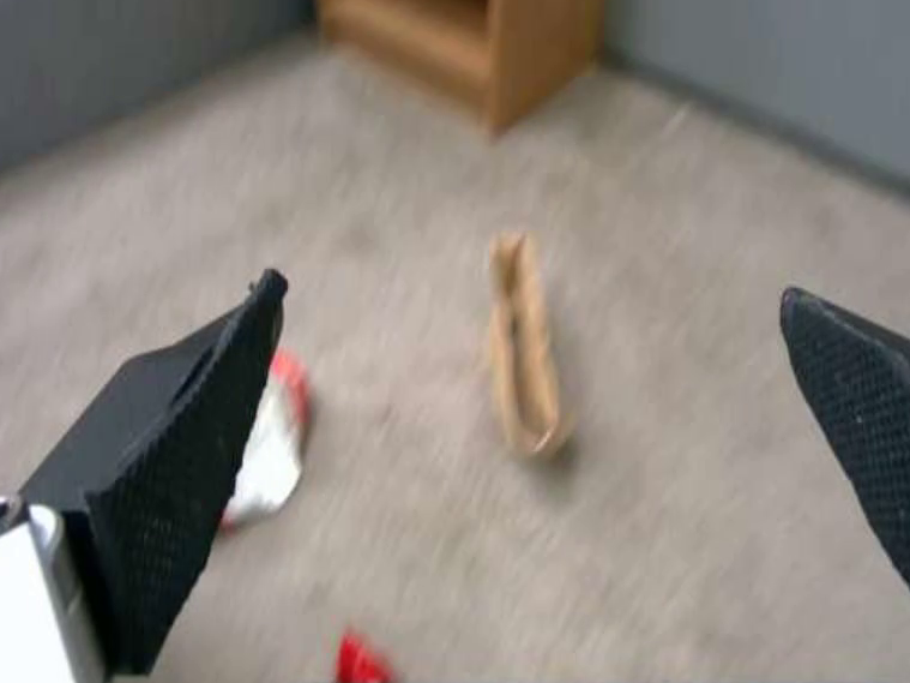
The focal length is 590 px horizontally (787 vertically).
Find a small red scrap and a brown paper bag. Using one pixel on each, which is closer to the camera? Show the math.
Small red scrap: pixel (362, 658), depth ≈ 40.8 cm
Brown paper bag: pixel (524, 347), depth ≈ 53.4 cm
Depths: 40.8 < 53.4
Answer: small red scrap
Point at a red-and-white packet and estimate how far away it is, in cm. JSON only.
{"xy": [267, 456], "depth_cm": 49.6}
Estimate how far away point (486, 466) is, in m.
0.516
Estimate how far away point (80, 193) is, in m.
0.764
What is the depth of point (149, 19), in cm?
85.6
